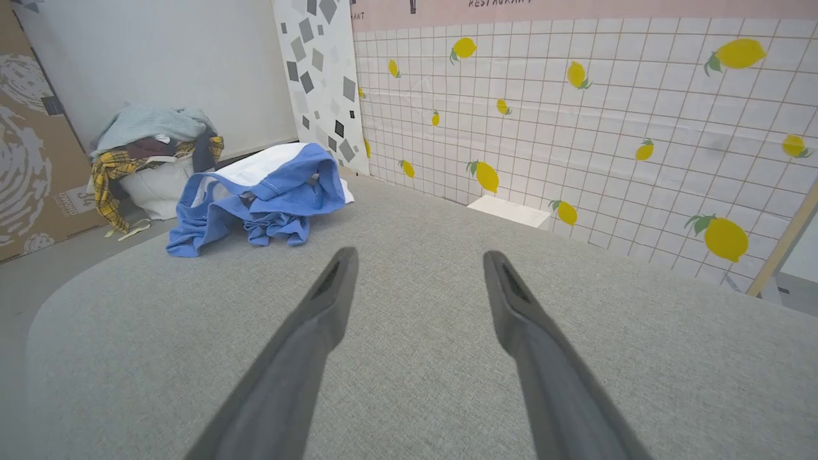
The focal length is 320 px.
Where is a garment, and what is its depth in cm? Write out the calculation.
Pixel: (262, 190)
Opposite edges: (177, 207), (343, 188)
Apparent size = sqrt((343 - 177)^2 + (207 - 188)^2) = 167 px
Real size ≈ 23.2 cm
Depth = focal length * real size / apparent size = 320 * 23.2 / 167 = 44.5 cm
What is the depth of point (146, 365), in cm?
27.0
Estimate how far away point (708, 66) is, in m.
0.57
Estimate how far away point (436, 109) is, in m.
1.02
